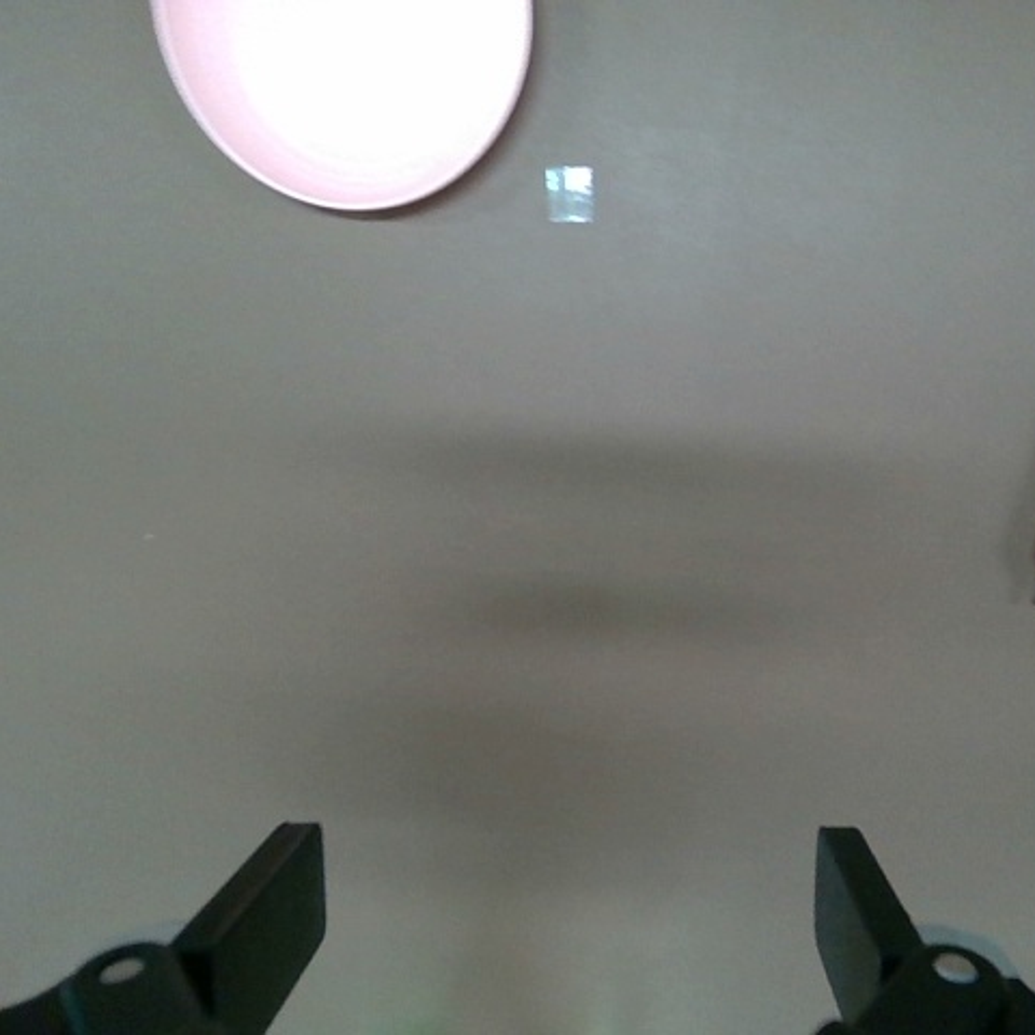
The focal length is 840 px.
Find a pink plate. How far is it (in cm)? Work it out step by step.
Pixel: (348, 102)
Edges: (186, 105), (514, 105)
Span in pixels = 514 - 186 = 328 px
Real span ≈ 17.7 cm
Depth = focal length × real span / span in pixels = 840 × 17.7 / 328 = 45.3 cm
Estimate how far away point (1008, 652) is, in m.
0.56
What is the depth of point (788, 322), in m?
0.50
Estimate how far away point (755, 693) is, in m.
0.57
